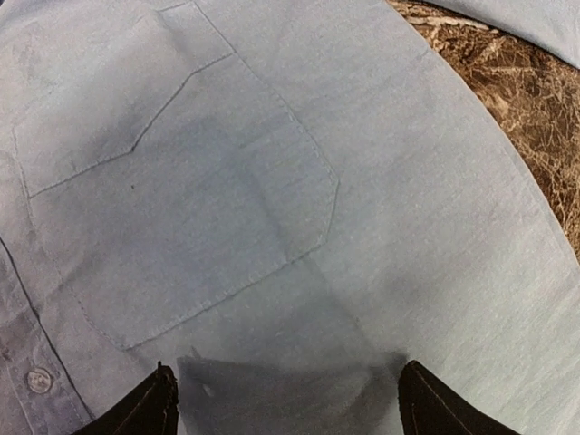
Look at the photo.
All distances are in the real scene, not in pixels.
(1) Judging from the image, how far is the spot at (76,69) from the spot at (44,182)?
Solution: It comes to 5.7 cm.
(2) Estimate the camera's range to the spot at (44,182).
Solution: It's 10.8 cm away.
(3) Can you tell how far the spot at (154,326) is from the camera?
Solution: About 10.0 cm.
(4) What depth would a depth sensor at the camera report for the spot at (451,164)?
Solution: Close to 9.9 cm.
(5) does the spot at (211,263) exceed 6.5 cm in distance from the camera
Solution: Yes
